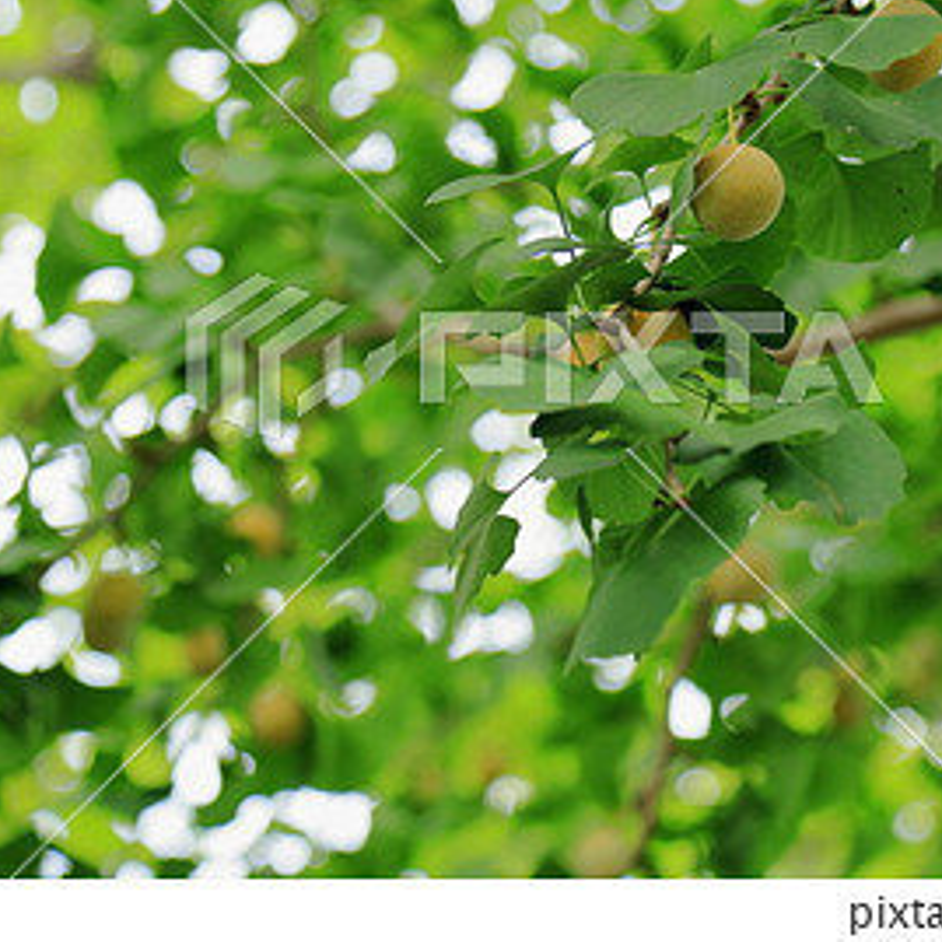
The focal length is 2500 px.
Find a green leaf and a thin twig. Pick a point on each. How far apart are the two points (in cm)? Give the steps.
Green leaf: pixel (674, 92), depth ≈ 63.6 cm
Thin twig: pixel (663, 726), depth ≈ 103.5 cm
Difference across the image ≈ 21.7 cm
Depth difference = 103.5 - 63.6 = 39.9 cm
Distance = √(difference across the image² + depth difference²) = √(21.7² + 39.9²) = 45.4 cm
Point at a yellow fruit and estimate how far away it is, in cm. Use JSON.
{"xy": [737, 190], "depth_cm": 66.7}
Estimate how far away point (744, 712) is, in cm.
109.1
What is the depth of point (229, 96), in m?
1.10
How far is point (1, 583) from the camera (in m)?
0.88
